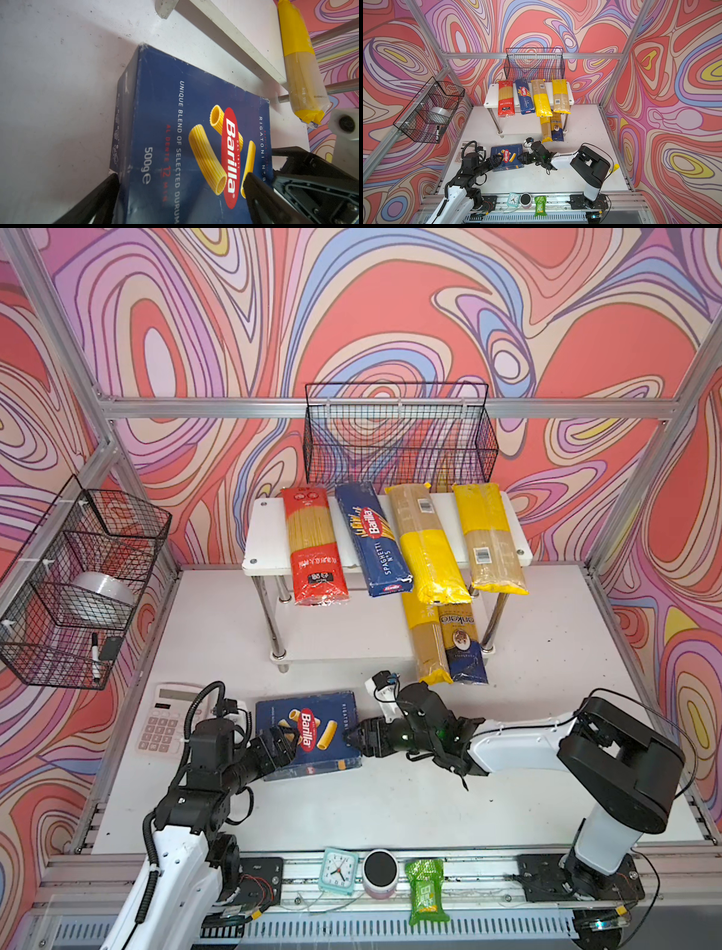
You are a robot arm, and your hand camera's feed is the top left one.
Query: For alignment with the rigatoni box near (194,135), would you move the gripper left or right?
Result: Right, as far as I can tell.
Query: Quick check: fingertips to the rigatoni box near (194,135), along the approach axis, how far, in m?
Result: 0.017 m along the approach axis.
